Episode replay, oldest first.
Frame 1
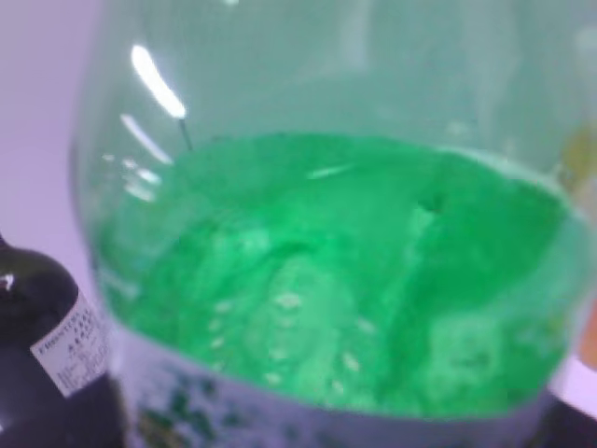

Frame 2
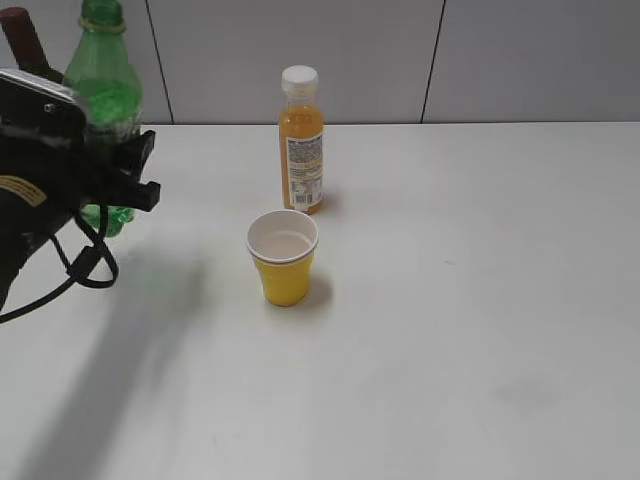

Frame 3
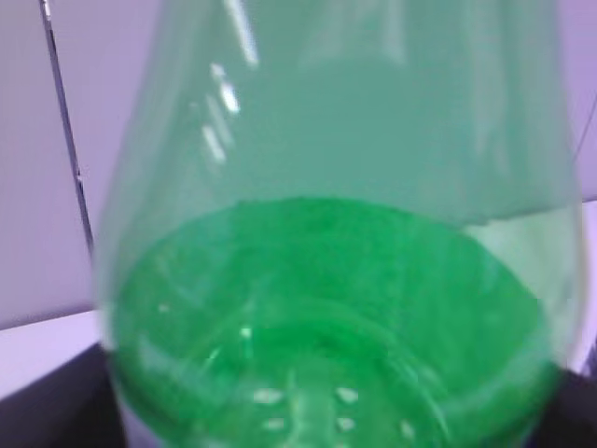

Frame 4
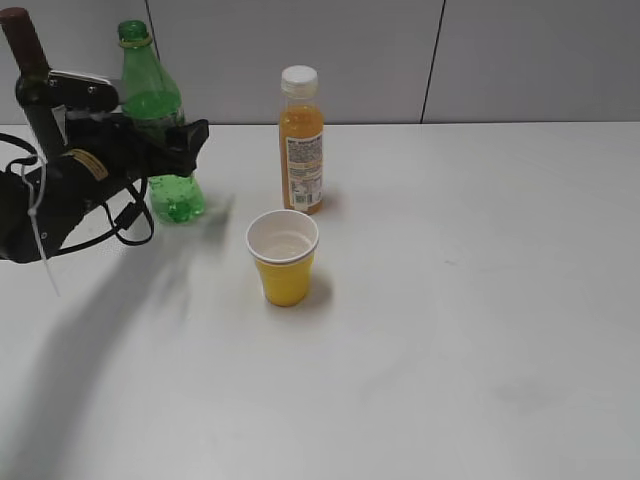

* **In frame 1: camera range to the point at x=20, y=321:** 193 mm.
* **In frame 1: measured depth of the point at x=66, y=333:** 215 mm.
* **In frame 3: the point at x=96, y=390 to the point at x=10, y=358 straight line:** 162 mm.
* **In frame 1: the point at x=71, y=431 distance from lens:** 64 mm.
